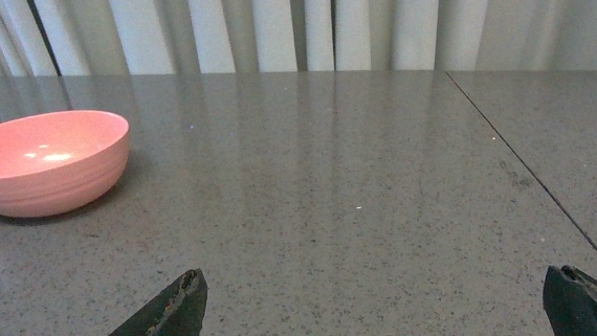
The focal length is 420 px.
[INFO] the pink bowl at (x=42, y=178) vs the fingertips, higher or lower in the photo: higher
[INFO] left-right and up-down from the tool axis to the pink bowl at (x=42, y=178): 210 mm left / 73 mm down
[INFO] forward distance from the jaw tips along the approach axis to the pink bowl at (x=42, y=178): 178 mm
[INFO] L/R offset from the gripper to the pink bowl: 210 mm left
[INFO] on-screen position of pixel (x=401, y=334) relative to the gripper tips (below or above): below
